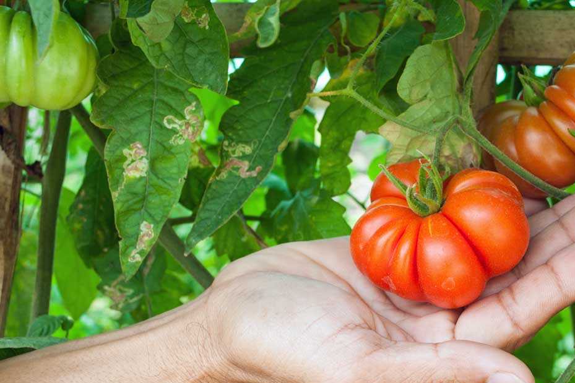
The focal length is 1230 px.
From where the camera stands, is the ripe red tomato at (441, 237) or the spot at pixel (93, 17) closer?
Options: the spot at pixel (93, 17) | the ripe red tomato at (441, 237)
the ripe red tomato at (441, 237)
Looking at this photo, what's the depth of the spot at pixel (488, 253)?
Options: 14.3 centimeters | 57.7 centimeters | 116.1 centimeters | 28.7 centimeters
57.7 centimeters
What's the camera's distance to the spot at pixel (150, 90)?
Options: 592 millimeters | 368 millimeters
592 millimeters
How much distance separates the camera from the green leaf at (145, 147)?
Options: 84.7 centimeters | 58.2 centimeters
58.2 centimeters
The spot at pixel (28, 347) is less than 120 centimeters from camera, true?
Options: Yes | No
Yes
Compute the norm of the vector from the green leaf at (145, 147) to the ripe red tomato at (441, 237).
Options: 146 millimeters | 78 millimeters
146 millimeters
